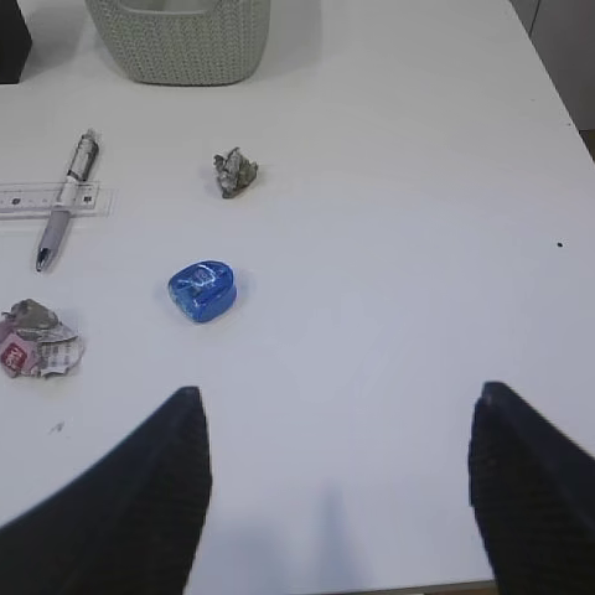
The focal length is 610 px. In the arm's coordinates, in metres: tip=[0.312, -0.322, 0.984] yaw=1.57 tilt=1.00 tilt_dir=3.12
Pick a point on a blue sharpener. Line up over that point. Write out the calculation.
Blue sharpener: at (201, 290)
Where the gripper would land: (320, 562)
Error right in the picture ≈ -0.075 m
Error up in the picture ≈ 0.159 m
Picture right, in the arm's axes = (cos(yaw), sin(yaw)) = (cos(1.57), sin(1.57)) = (0.001, 1.000)
Picture up, in the arm's axes = (-sin(yaw), cos(yaw)) = (-1.000, 0.001)
Move = error right × picture right + error up × picture up = -0.075 × (0.001, 1.000) + 0.159 × (-1.000, 0.001) = (-0.159, -0.075) m
Goal = tip + move = (0.312, -0.322) + (-0.159, -0.075) = (0.153, -0.397) m
Distance to move = √((-0.159)² + (-0.075)²) = 0.176 m
Lined up before moving (within 0.02 m)? 0.176 ≥ 0.02, so no
